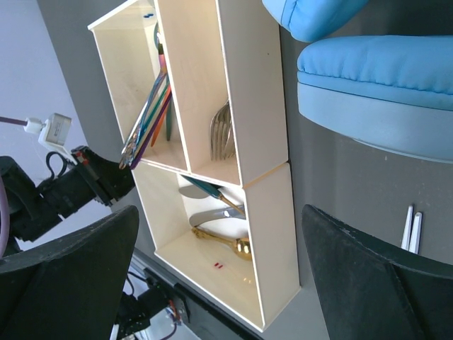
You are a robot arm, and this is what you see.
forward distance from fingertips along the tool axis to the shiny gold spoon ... 8 cm.
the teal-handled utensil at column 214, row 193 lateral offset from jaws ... 1 cm left.
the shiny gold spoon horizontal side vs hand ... Right.
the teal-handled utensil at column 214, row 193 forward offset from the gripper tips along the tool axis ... 13 cm.
